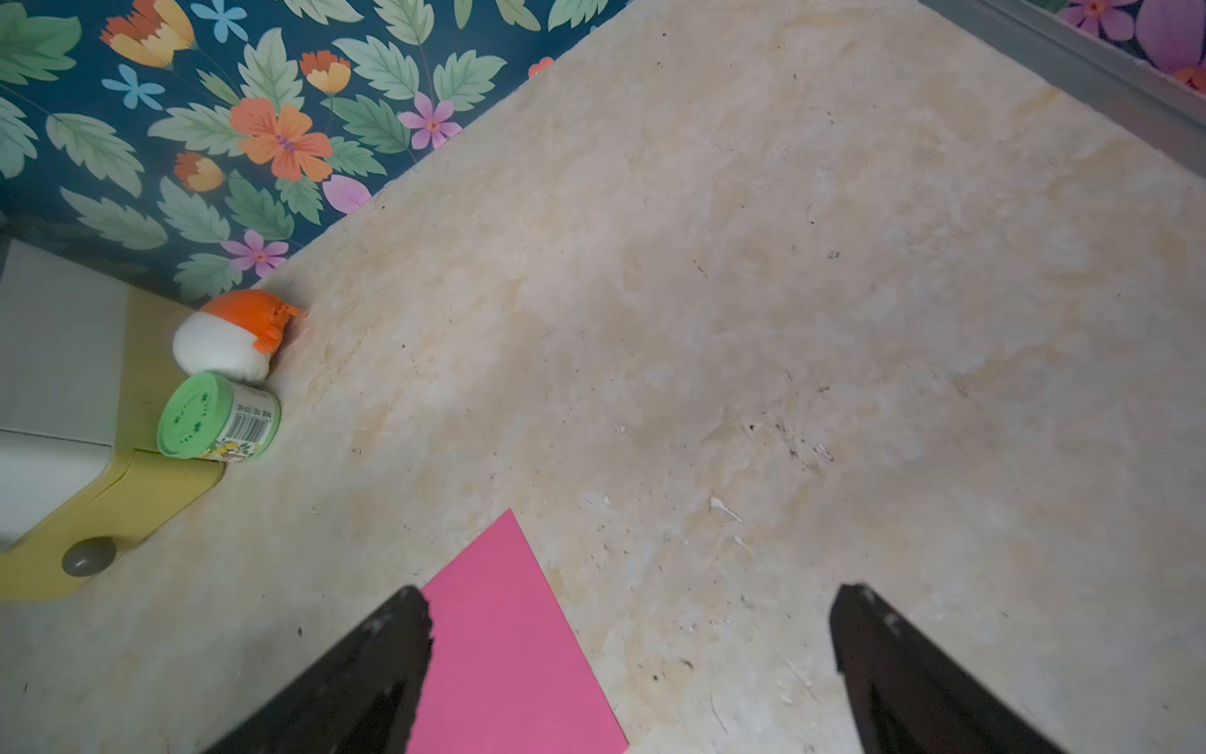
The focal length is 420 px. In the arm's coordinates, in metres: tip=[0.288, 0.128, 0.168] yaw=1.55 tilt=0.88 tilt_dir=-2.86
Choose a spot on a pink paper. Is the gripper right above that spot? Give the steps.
Pink paper: pixel (512, 695)
Going straight down, the gripper lands at: (721, 570)
Error right in the image ~ -0.128 m
Error up in the image ~ -0.068 m
Image right, in the arm's axes = (cos(yaw), sin(yaw)) = (cos(1.55), sin(1.55)) = (0.021, 1.000)
Image up, in the arm's axes = (-sin(yaw), cos(yaw)) = (-1.000, 0.021)
Move = error right * image right + error up * image up = -0.128 * (0.021, 1.000) + (-0.068) * (-1.000, 0.021) = (0.065, -0.129) m
Target = tip + move = (0.288, 0.128) + (0.065, -0.129) = (0.353, -0.001) m
Length of the move = sqrt(0.065**2 + (-0.129)**2) = 0.144 m
Lined up (within 0.02 m)? 0.144 >= 0.02, so no
